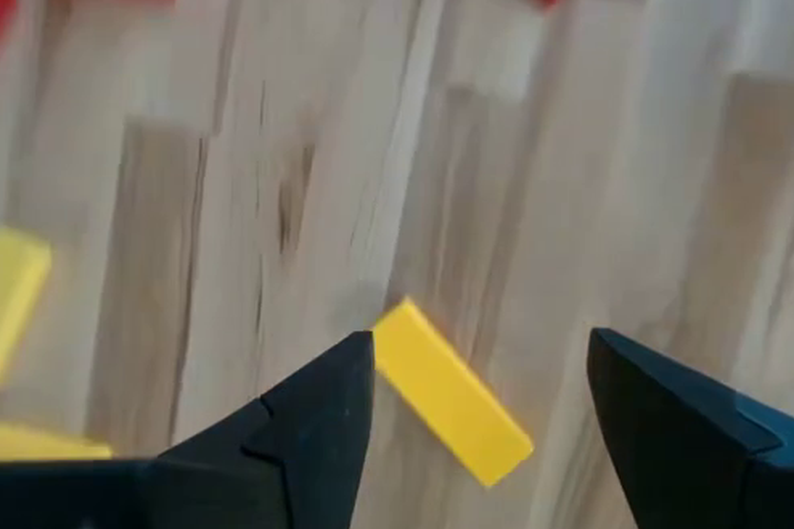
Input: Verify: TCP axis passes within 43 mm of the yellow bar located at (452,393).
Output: No.
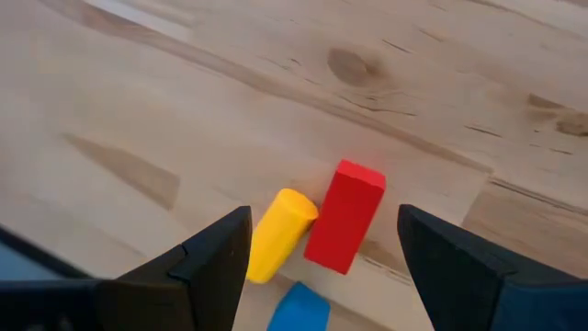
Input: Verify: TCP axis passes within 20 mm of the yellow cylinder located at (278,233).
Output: No.
